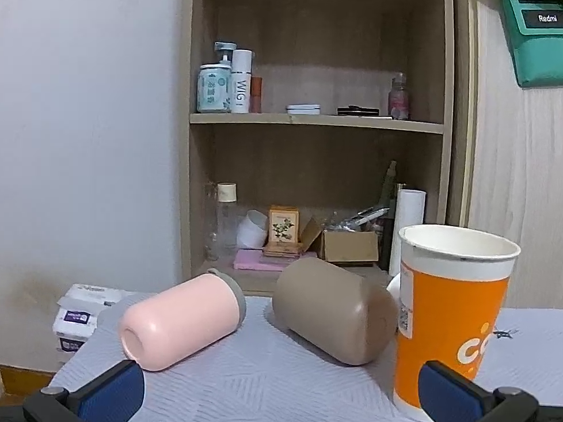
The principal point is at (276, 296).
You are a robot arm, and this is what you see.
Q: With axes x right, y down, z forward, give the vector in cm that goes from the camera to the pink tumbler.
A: (-9.4, 5.2, 33.7)
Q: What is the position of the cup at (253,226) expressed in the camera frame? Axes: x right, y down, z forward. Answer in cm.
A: (-5.3, -9.2, 97.6)
